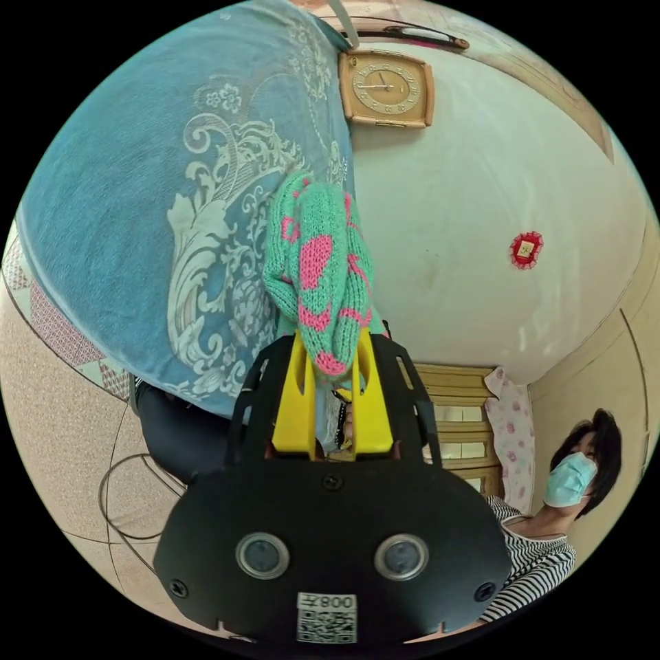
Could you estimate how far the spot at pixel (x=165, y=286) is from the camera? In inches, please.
4.3 inches
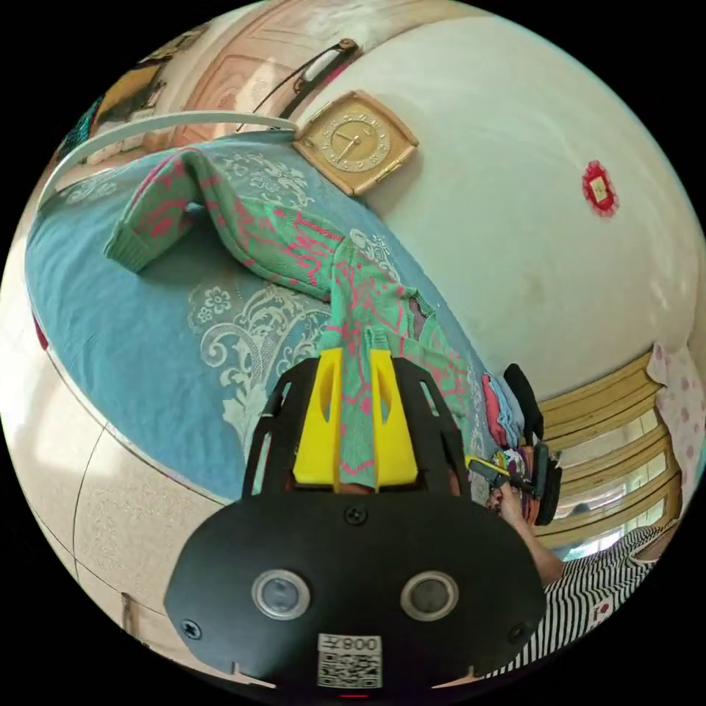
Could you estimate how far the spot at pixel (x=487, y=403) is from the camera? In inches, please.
43.5 inches
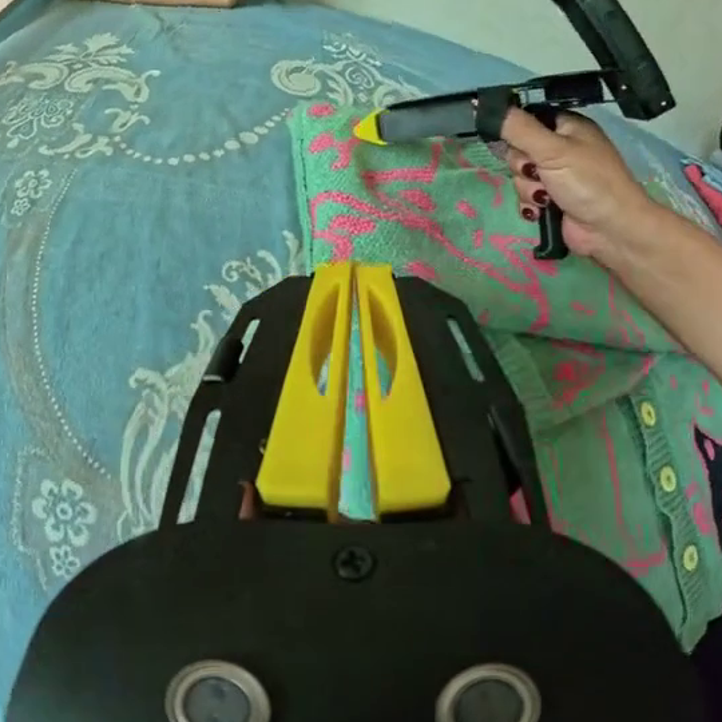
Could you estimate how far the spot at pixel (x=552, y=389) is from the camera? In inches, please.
11.5 inches
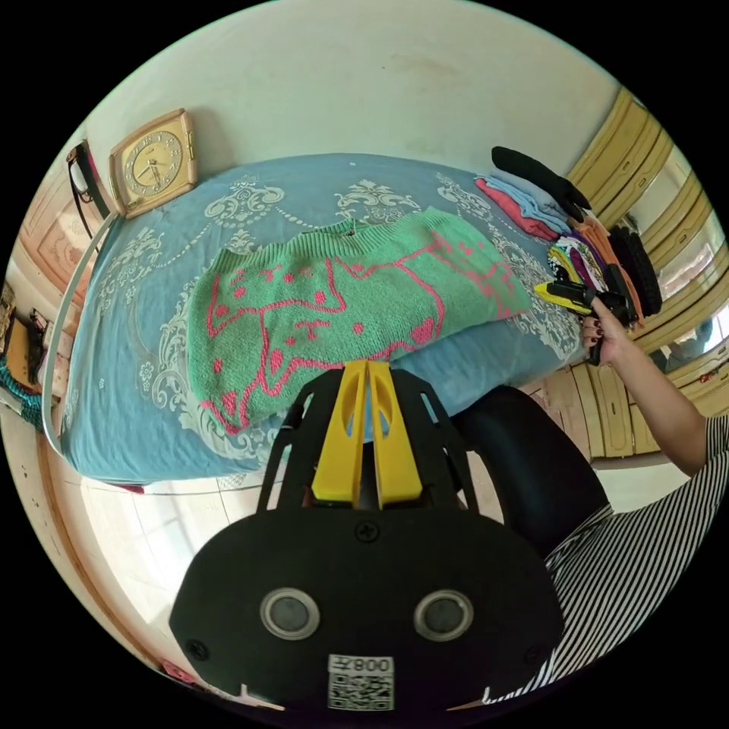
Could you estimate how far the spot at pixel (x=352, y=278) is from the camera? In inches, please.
14.2 inches
